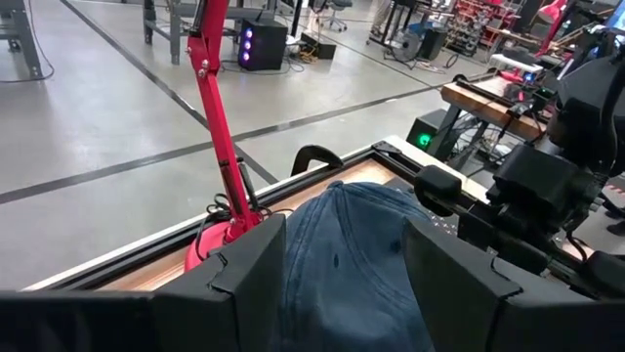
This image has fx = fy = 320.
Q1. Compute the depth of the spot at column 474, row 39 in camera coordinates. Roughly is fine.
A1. Estimated at 506 cm.

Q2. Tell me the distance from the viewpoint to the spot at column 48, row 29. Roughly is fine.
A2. The depth is 300 cm.

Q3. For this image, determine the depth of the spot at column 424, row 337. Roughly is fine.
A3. I'd say 19 cm.

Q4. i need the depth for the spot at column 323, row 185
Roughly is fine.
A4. 64 cm from the camera.

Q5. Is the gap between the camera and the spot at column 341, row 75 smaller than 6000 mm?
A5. yes

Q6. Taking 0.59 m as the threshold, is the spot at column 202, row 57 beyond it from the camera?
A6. no

